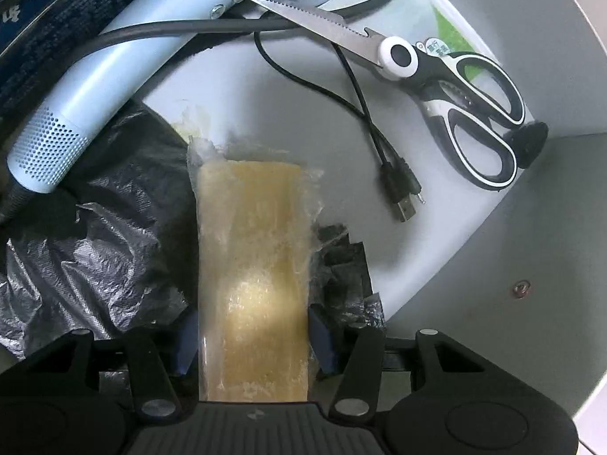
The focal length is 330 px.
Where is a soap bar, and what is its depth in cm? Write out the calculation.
Location: (255, 220)
Opposite edges: (199, 282), (308, 279)
Size in pixels = sqrt((308 - 199)**2 + (282 - 279)**2) = 109 px
Real size ~ 4.2 cm
Distance from the camera = focal length * real size / size in pixels = 330 * 4.2 / 109 = 12.7 cm
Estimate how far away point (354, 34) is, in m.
0.150
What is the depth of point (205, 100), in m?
0.179
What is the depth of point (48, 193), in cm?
16.6
